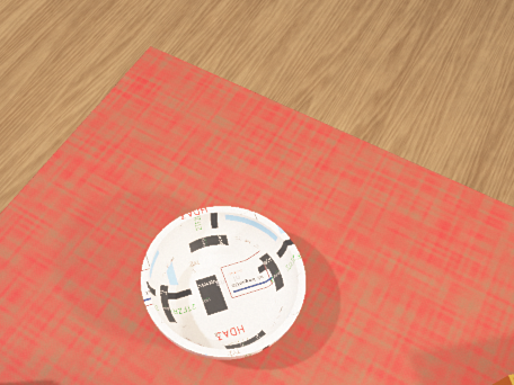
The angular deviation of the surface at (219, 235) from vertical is 35 deg.
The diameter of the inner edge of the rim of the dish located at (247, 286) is 8.9 cm.
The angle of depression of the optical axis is 57 deg.
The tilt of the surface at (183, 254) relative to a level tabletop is 50 deg.
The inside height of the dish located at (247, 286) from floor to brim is 2.9 cm.
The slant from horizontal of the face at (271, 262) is 53 deg.
